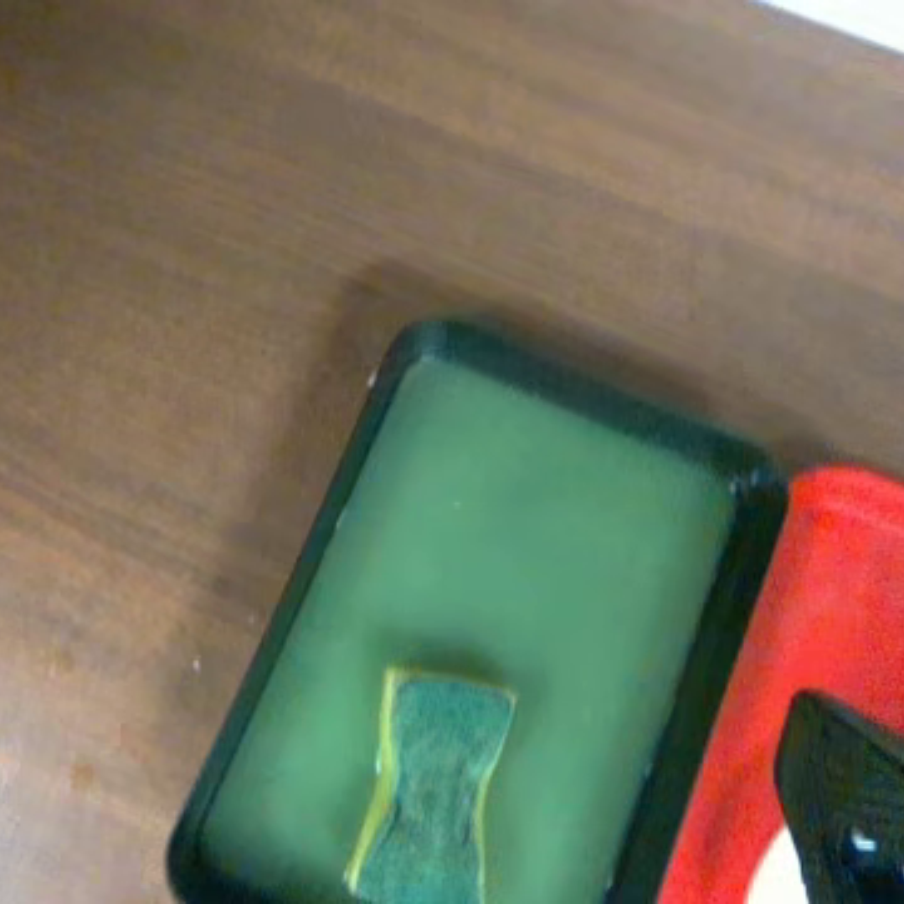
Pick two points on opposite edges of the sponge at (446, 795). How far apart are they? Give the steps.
True size ≈ 4.5 cm
Endpoints: (378, 784), (484, 802)
Size in pixels = √((484 - 378)² + (802 - 784)²) = 108 px
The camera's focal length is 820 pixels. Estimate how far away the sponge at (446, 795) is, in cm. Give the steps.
Distance = focal length × true size / size in pixels = 820 × 4.5 / 108 = 34.2 cm
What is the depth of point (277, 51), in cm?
44.5
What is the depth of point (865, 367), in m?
0.415
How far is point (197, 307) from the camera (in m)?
0.411
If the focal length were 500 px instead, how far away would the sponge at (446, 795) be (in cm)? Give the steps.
Distance = focal length × true size / size in pixels = 500 × 4.5 / 108 = 20.8 cm
